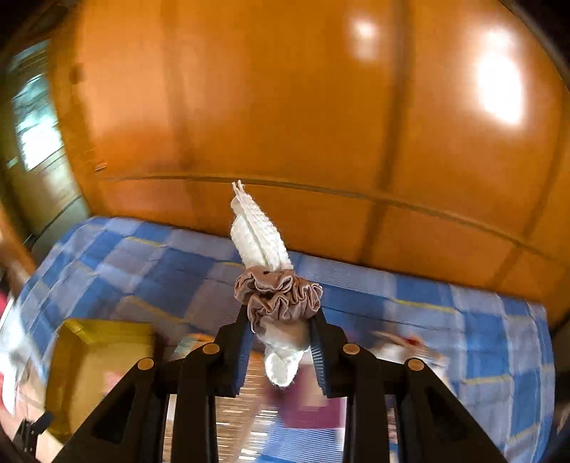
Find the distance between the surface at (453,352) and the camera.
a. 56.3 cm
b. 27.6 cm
b.
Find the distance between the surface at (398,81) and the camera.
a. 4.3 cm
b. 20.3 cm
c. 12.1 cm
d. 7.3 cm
b.
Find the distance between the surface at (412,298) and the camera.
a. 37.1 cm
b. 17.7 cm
a.
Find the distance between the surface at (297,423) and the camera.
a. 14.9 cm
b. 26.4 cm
a.
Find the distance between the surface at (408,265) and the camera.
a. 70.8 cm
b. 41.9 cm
b.
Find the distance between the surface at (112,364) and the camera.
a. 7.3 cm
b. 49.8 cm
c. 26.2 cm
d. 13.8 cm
c.
